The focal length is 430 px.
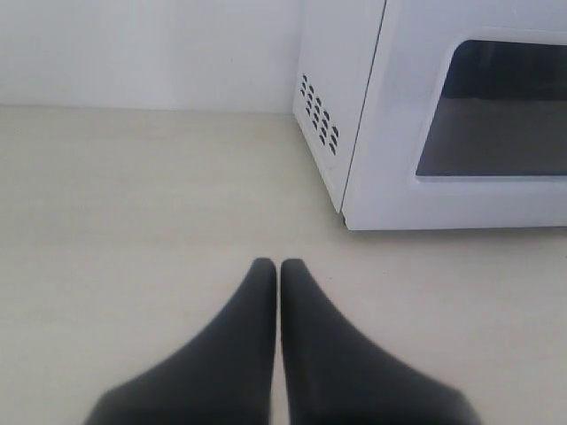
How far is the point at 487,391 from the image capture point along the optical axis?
1.016 ft

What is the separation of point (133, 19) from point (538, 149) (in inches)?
19.63

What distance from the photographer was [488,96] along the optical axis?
366 millimetres

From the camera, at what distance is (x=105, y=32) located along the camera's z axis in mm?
580

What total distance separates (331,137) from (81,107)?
388 mm

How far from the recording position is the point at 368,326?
348mm

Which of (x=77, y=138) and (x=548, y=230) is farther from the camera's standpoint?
(x=77, y=138)

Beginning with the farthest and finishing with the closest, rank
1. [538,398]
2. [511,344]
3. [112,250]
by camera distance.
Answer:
[112,250], [511,344], [538,398]

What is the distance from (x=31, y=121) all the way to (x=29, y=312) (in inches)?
13.85

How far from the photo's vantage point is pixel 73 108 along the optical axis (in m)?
0.638

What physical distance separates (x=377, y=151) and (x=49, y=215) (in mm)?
318

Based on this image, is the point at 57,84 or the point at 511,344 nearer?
the point at 511,344

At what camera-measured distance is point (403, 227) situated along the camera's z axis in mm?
427

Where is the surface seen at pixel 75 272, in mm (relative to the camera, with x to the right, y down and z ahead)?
(-173, 67, 369)

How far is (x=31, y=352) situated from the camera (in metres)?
0.302

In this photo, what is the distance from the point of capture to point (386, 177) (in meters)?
0.387

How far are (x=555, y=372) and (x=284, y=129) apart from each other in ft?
1.434

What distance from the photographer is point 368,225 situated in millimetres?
417

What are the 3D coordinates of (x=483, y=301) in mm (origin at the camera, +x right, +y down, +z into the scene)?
(175, 95, 383)

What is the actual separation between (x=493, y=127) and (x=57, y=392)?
0.390 meters

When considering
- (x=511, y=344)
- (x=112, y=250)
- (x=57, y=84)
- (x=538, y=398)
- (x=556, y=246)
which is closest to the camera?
(x=538, y=398)

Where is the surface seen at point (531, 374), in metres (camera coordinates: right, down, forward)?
(0.184, 0.134, 0.325)

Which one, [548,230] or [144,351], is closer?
[144,351]
